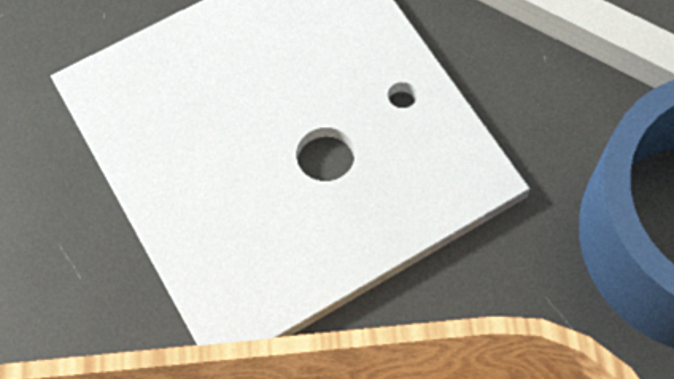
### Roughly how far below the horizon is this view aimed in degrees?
68°

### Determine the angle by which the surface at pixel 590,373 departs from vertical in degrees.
0°

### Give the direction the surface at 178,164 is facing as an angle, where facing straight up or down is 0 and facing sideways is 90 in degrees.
0°

